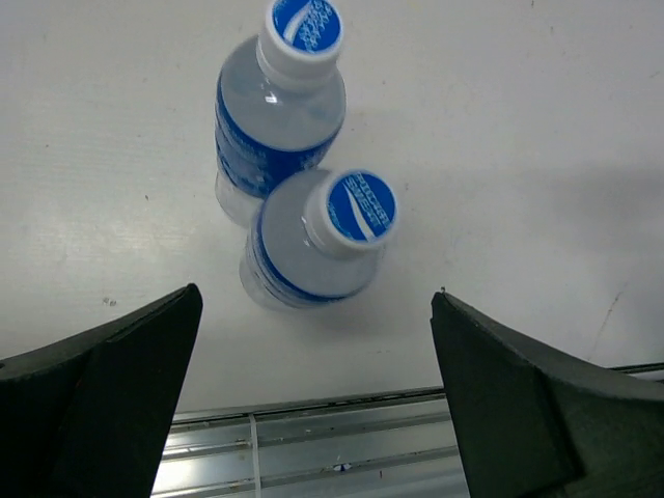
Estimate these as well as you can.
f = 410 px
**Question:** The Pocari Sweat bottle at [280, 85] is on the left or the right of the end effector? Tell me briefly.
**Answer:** My answer: left.

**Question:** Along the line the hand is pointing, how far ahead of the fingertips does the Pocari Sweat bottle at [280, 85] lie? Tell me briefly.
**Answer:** Roughly 69 mm ahead of the tips.

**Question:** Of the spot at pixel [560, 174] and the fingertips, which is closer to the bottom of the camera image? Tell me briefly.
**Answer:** The fingertips are nearer the bottom of the camera image than the spot at pixel [560, 174].

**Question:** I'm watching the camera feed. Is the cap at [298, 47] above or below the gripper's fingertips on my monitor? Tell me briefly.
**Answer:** The cap at [298, 47] appears above the gripper's fingertips in the frame.

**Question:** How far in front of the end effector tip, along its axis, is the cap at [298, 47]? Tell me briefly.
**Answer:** 64 mm along the approach axis.

